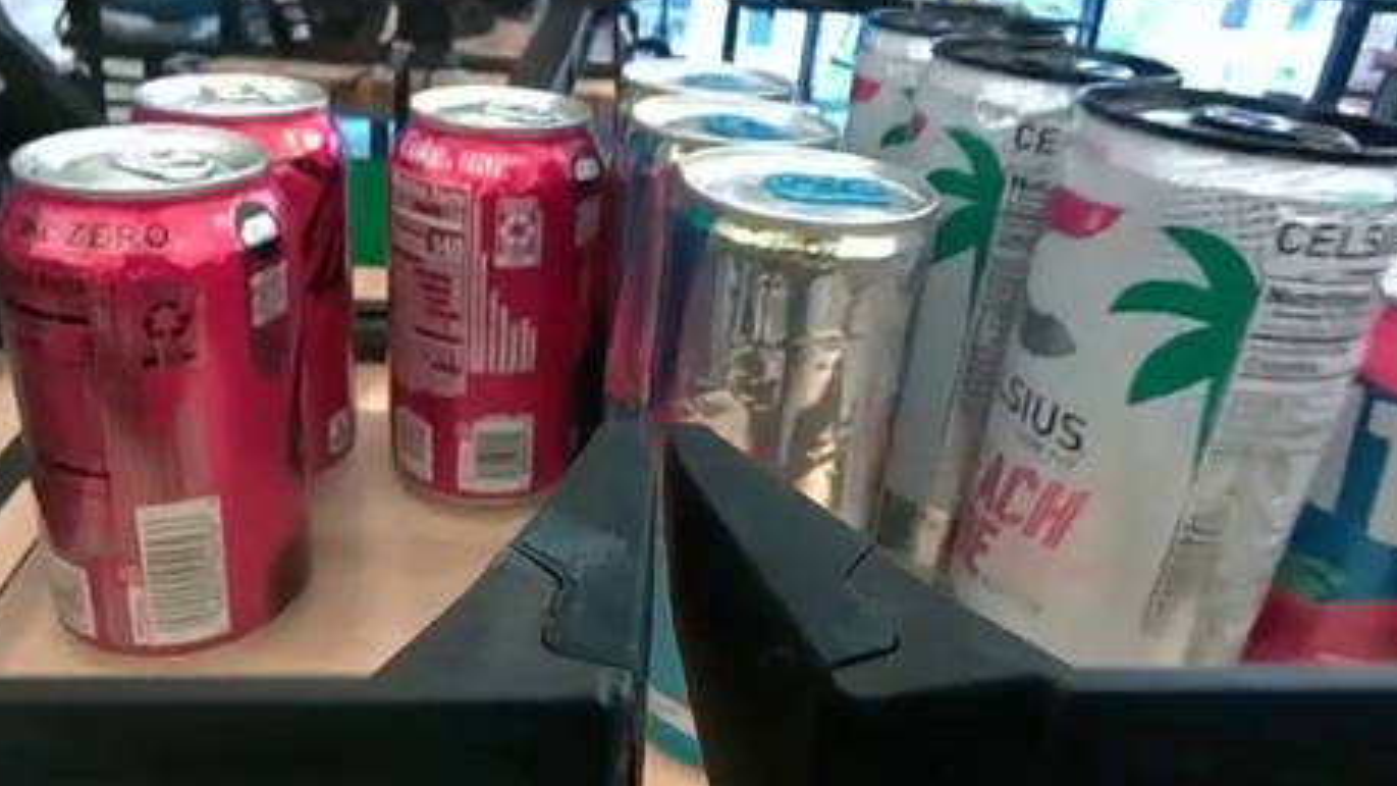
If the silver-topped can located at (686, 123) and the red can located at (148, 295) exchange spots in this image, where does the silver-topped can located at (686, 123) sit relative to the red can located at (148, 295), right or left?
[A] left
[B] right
[A] left
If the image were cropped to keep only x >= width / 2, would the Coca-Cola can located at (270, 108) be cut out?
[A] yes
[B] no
[A] yes
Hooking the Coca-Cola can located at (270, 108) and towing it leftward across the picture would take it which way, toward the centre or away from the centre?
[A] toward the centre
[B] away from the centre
[B] away from the centre
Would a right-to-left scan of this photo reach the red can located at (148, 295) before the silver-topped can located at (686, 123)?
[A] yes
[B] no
[B] no
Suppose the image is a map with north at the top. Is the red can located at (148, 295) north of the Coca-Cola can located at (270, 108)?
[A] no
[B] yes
[A] no
